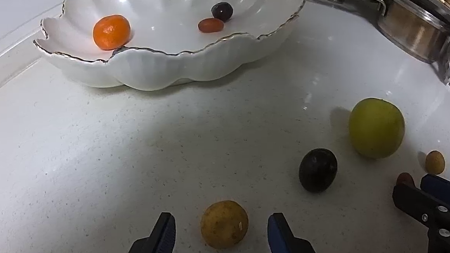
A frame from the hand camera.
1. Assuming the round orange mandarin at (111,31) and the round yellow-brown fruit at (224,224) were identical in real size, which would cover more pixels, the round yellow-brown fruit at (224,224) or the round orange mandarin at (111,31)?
the round yellow-brown fruit
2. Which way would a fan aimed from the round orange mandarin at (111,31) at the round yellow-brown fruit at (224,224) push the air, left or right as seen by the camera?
right
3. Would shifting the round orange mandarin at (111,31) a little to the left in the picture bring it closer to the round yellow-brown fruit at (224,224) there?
no
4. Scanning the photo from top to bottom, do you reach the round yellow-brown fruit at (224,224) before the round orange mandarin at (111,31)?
no
